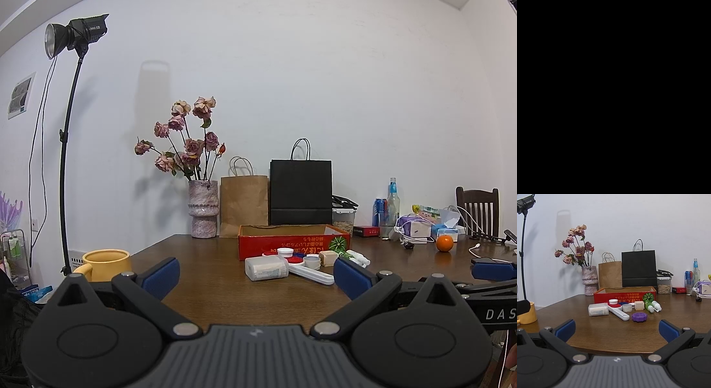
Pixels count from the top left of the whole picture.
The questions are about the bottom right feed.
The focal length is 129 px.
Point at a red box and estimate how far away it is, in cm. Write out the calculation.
Pixel: (624, 295)
Edges: (593, 296), (655, 293)
Apparent size = √((655 − 593)² + (296 − 293)²) = 62 px
Real size ≈ 32.0 cm
Depth = focal length × real size ÷ apparent size = 129 × 32.0 ÷ 62 = 66.6 cm
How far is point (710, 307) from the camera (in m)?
0.486
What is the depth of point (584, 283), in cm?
100.9
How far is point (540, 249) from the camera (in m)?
1.219
